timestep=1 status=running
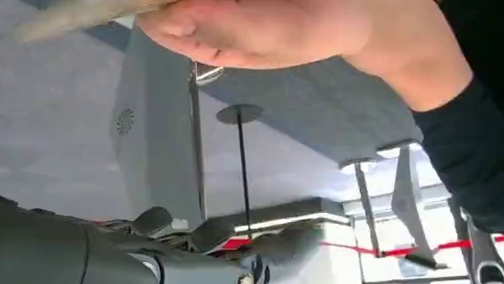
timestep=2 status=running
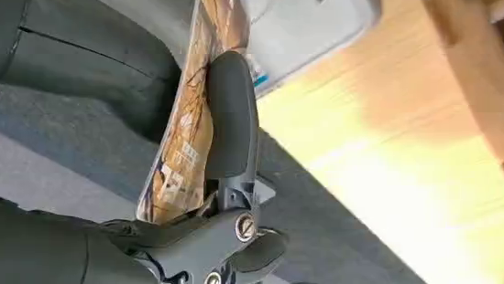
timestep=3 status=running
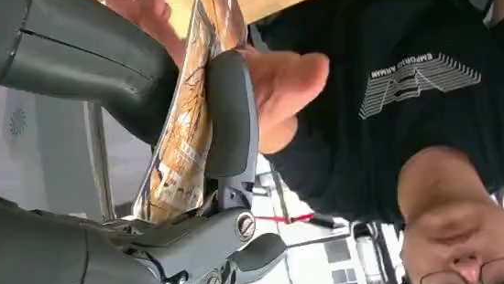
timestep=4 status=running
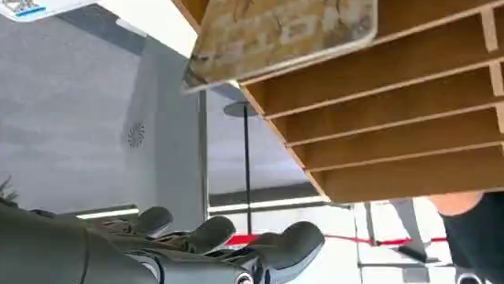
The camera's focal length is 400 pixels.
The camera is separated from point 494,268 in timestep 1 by 5 feet.
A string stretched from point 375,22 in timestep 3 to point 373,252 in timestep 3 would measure 4 feet.
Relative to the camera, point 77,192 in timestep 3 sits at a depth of 4 feet.
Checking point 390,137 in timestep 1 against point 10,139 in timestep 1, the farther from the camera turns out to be point 390,137 in timestep 1.
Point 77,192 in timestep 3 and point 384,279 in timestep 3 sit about 4 feet from each other.
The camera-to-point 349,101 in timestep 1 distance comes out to 8 feet.
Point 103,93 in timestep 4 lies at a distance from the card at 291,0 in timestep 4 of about 8 feet.
